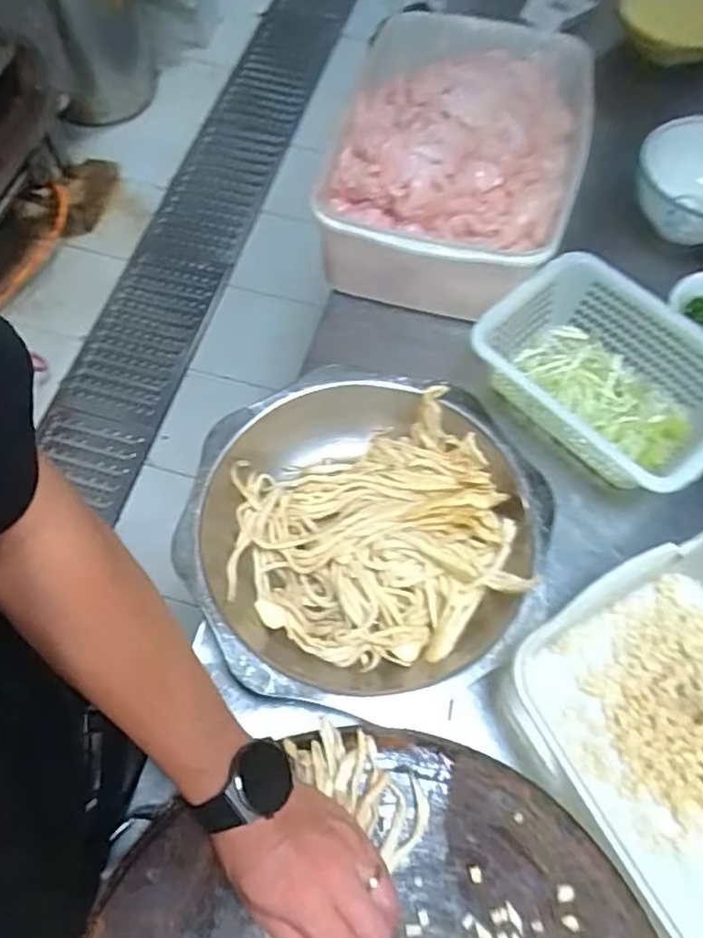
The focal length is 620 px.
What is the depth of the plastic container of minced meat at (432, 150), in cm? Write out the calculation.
Edge pixels: (493, 19), (419, 312)
Physical size ≈ 36.9 cm
Size in pixels = √((493 − 419)² + (312 − 19)²) = 302 px
Distance = focal length × physical size / size in pixels = 620 × 36.9 / 302 = 75.8 cm
